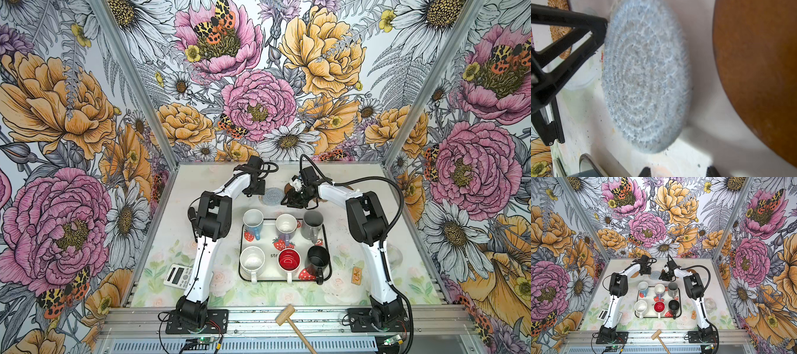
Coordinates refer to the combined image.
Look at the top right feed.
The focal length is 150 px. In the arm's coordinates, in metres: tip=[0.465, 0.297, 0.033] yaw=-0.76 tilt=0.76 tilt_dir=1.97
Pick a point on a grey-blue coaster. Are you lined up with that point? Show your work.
Grey-blue coaster: pixel (645, 70)
Where the gripper would land if lowered straight down: (691, 162)
Offset right in the picture ≈ -0.025 m
Offset up in the picture ≈ 0.061 m
Picture right, in the arm's axes = (cos(yaw), sin(yaw)) = (cos(-0.76), sin(-0.76)) = (0.725, -0.689)
Picture up, in the arm's axes = (-sin(yaw), cos(yaw)) = (0.689, 0.725)
Move = offset right · picture right + offset up · picture up = -0.025 · (0.725, -0.689) + 0.061 · (0.689, 0.725) = (0.024, 0.061) m
Target = tip + move = (0.465, 0.297) + (0.024, 0.061) = (0.489, 0.358) m
Distance to move = √(0.024² + 0.061²) = 0.066 m
Lined up (within 0.02 m)? 0.066 ≥ 0.02, so no
